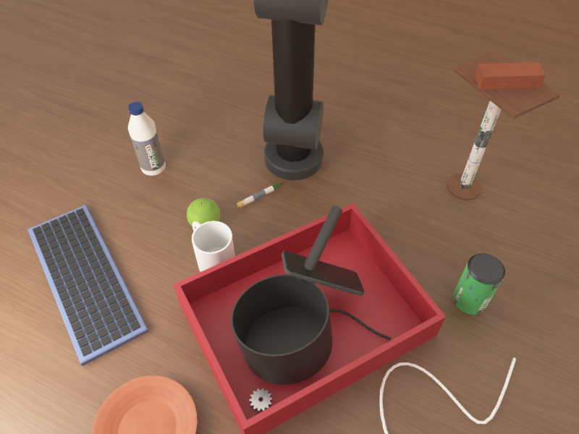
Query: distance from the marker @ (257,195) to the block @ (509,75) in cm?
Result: roughly 57 cm
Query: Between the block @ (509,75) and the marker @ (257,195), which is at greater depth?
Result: the marker
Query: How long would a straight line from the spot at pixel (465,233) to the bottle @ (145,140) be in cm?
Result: roughly 73 cm
